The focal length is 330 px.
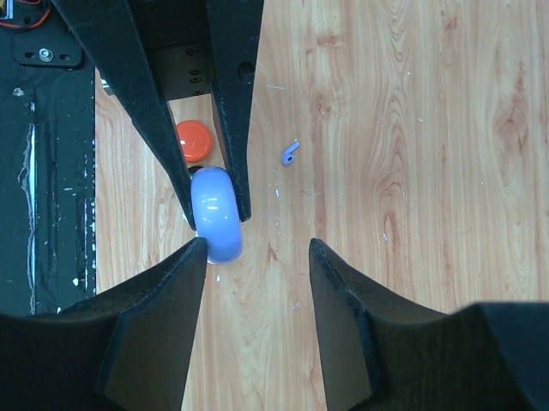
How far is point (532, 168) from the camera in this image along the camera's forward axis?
473 millimetres

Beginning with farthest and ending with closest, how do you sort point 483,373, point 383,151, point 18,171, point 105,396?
1. point 383,151
2. point 18,171
3. point 105,396
4. point 483,373

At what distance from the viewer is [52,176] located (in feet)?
1.22

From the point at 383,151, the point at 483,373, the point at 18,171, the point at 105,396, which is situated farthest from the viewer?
the point at 383,151

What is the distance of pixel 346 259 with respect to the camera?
0.42 metres

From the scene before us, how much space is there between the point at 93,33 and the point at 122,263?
31.8cm

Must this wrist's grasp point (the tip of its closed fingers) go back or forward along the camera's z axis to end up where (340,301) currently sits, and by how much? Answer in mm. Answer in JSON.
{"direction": "back", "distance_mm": 62}

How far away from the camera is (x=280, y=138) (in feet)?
1.37

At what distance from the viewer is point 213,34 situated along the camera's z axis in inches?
4.88

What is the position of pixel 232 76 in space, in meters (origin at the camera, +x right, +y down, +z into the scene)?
(-0.016, -0.053, 0.140)

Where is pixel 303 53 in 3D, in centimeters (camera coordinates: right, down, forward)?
(4.0, -19.2, 42.5)

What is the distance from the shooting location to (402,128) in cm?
44.3

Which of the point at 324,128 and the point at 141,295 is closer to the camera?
the point at 141,295

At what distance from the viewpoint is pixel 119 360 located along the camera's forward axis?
0.07 meters

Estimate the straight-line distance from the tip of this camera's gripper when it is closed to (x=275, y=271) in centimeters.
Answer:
26.8

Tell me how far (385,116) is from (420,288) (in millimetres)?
233

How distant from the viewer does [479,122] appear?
0.46m

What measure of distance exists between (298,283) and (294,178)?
0.429ft

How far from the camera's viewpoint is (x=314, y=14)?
43.0cm

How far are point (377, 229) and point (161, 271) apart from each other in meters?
0.37

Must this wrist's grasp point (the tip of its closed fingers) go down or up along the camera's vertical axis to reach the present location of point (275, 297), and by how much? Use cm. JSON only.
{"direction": "down", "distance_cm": 9.6}

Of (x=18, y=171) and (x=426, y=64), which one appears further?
(x=426, y=64)

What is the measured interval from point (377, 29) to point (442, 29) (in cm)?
9.6

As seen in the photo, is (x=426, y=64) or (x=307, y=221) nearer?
(x=307, y=221)

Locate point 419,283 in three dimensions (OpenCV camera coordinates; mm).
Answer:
(194, 107, 439)

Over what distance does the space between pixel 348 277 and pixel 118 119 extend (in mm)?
371

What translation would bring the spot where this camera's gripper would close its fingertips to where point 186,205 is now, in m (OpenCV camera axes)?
(-0.037, -0.018, 0.021)
